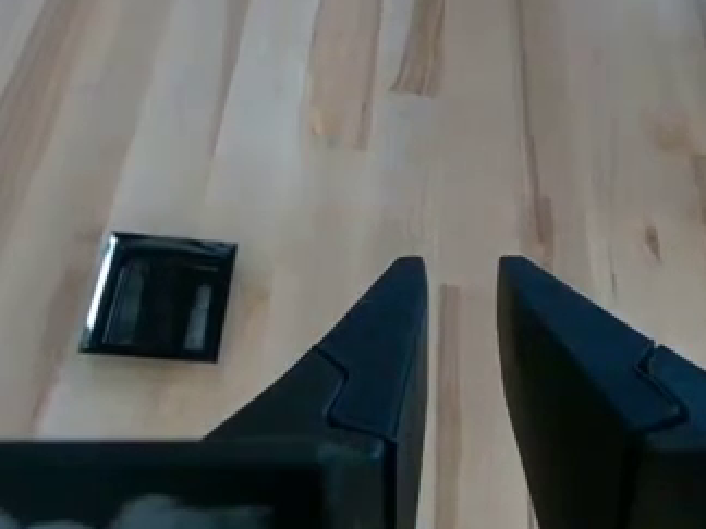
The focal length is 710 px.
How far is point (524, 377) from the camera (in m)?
0.089
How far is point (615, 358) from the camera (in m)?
0.072
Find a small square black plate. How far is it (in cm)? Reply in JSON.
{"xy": [160, 297], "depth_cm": 34.2}
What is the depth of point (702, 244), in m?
0.421
